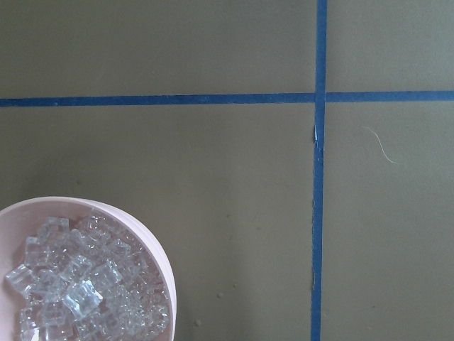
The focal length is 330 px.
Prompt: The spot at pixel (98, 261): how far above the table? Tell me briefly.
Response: Its height is 4.7 cm.

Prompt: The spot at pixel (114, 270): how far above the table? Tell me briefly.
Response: Its height is 4.8 cm.

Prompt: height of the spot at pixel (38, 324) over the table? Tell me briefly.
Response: Its height is 4.9 cm.

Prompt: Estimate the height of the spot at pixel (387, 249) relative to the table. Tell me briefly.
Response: It's 0.0 cm up.

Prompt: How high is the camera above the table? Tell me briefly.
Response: The camera is at 35.5 cm.

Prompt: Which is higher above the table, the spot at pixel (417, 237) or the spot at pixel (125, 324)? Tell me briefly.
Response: It's the spot at pixel (125, 324).

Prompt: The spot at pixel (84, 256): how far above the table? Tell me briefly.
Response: It's 4.7 cm up.

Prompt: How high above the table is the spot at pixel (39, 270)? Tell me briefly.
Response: It's 4.6 cm up.

